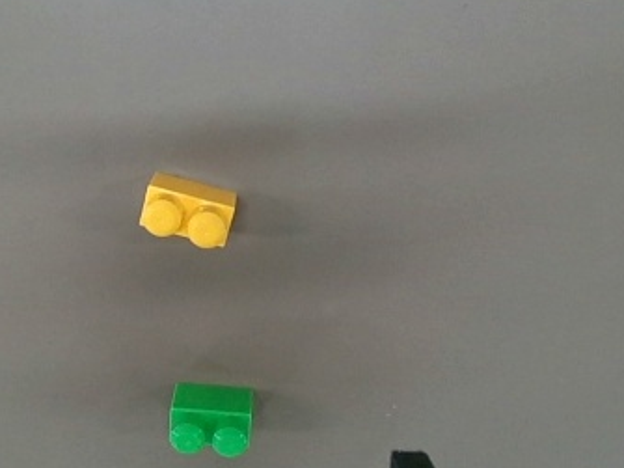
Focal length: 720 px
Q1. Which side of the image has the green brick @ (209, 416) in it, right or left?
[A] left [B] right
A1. A

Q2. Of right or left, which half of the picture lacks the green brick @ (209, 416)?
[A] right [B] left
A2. A

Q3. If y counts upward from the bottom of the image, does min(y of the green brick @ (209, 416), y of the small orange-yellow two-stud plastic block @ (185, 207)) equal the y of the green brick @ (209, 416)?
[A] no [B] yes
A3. B

